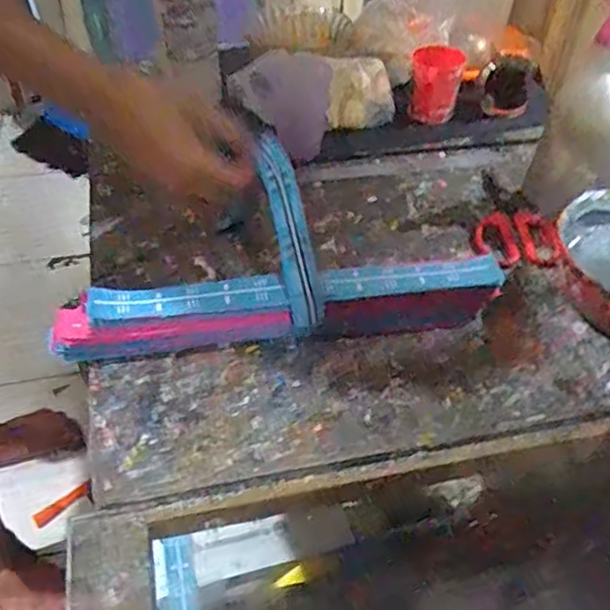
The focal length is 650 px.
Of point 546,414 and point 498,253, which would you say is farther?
point 498,253

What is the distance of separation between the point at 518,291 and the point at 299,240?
0.838ft

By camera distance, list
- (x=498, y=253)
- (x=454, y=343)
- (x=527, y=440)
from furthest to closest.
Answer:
(x=498, y=253), (x=454, y=343), (x=527, y=440)

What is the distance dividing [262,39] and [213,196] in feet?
1.545

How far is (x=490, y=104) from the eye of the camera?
0.923 meters

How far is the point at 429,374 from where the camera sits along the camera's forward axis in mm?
616

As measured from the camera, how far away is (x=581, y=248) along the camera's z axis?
676 mm

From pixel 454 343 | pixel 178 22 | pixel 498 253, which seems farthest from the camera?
pixel 178 22

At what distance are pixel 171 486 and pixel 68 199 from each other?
397 mm

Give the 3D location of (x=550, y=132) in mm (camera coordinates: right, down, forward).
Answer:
(286, -201, 770)

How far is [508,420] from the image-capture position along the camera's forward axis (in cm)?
58.3

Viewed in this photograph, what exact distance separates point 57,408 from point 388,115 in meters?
0.587

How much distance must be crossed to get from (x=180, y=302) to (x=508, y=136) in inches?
21.55

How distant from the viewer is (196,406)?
0.581 meters

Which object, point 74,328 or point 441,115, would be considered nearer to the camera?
point 74,328

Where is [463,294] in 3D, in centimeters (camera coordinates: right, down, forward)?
(15.5, -1.0, 64.3)

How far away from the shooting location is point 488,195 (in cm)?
79.9

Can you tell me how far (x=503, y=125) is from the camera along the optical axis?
0.927 meters

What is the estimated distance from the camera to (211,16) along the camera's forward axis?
2.978 ft

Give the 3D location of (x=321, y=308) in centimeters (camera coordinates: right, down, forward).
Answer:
(1.6, 0.3, 62.5)

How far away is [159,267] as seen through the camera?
2.508 ft

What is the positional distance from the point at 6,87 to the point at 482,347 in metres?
0.492

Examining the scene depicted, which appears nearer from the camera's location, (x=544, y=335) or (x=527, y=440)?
(x=527, y=440)
